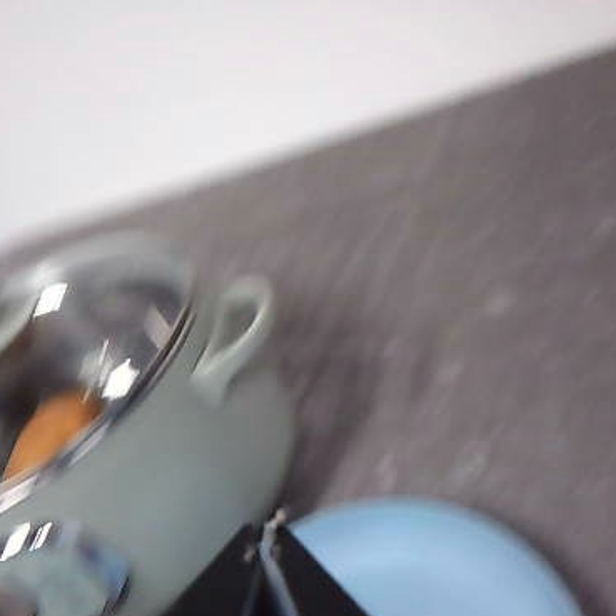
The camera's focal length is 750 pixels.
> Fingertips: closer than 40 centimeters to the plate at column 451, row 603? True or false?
True
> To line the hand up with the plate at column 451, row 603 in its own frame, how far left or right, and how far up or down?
8.8 centimeters right and 14.4 centimeters down
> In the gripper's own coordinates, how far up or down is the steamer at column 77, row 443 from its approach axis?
7.1 centimeters down
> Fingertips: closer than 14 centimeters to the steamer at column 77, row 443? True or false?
False
